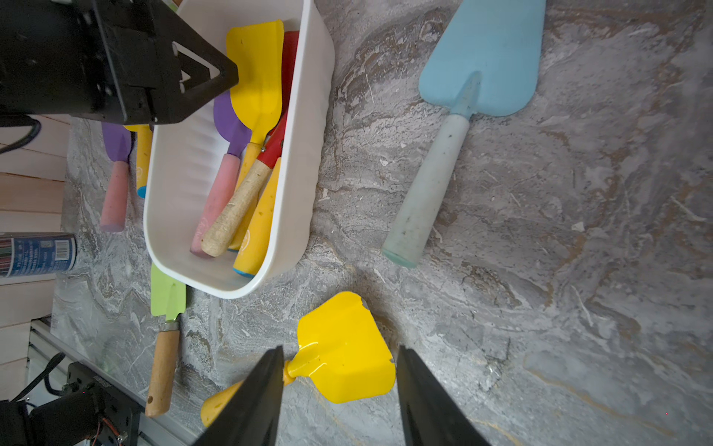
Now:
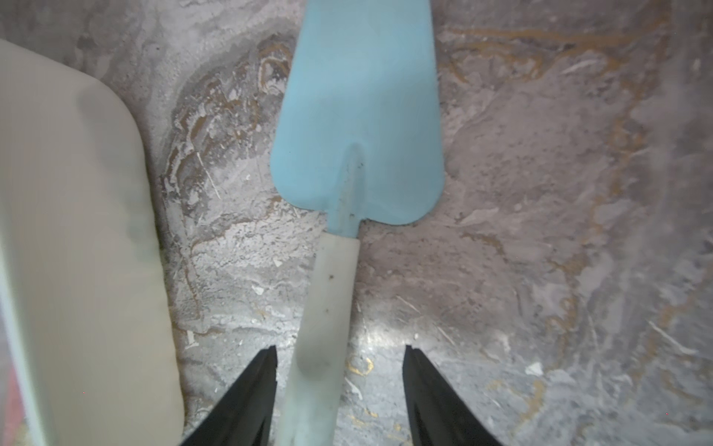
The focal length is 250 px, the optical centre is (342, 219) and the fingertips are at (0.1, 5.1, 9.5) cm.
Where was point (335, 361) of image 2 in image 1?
[442, 182]
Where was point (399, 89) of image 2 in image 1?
[516, 35]
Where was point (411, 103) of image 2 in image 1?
[522, 43]
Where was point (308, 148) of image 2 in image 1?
[446, 70]
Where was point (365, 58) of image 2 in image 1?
[498, 20]
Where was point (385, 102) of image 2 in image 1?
[505, 43]
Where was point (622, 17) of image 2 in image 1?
[672, 5]
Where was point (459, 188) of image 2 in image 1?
[543, 102]
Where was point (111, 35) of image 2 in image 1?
[330, 5]
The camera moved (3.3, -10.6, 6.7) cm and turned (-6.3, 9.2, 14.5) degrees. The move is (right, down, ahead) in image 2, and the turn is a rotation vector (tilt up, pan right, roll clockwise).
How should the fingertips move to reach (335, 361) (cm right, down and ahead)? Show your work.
Same point in image 1: (442, 182)
Lens distortion: small
Corrected for the turn = (442, 182) rotated by (6.3, -9.2, -14.5) degrees = (385, 137)
Shift in y = 137 - 361 = -224 px
Pixels from centre = 137 - 219 = -82 px
Depth = (focal length * move down - pixels from centre * move ahead) / shift = (250 * (-10.6) - (-82) * 6.7) / (-224) = (-2650 - (-549.4)) / (-224) = -2100.6 / (-224) = 9.4 cm
Right of the camera: about -0.2 cm
Down from the camera: about 5.0 cm
Offset = (right, down, depth) - fingertips = (-0.2, 5.0, 9.4) - (0.1, 5.1, 9.5) = (-0.3, -0.1, -0.1) cm
Would the fingertips close on that exact spot? yes
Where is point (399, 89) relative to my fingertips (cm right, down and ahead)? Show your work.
Same point in image 1: (516, 35)
Lens distortion: small, but non-square pixels can throw off triangulation
Estimated depth: about 9.5 cm
Right of the camera: about 2.2 cm
Down from the camera: about -4.6 cm
Offset = (right, down, depth) - fingertips = (2.2, -4.6, 9.5) - (0.1, 5.1, 9.5) = (2.1, -9.7, 0.0) cm
Would the fingertips close on that exact spot? no
